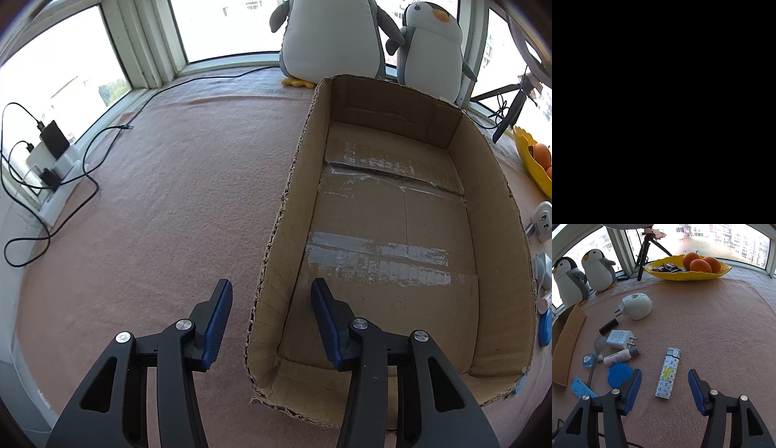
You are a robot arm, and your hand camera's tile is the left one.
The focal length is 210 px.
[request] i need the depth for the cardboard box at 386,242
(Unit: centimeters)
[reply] 14.0 centimeters
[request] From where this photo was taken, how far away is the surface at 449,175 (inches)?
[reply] 6.4 inches
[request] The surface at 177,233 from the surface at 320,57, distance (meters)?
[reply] 0.311 meters
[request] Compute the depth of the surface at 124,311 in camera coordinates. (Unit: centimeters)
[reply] 13.6 centimeters
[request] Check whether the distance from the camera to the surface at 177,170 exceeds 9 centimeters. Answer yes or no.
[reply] yes
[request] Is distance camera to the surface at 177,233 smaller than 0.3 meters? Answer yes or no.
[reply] yes
